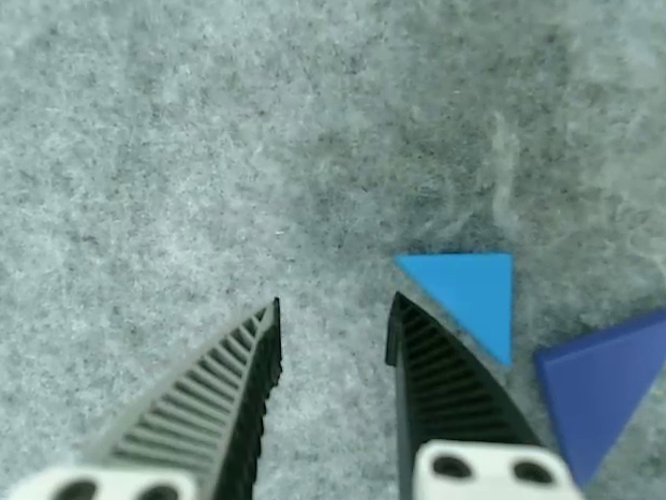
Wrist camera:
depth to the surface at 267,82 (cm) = 13.4
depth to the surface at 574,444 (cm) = 14.6
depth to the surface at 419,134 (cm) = 13.8
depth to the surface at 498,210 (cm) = 14.3
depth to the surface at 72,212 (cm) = 13.8
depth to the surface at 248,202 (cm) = 14.0
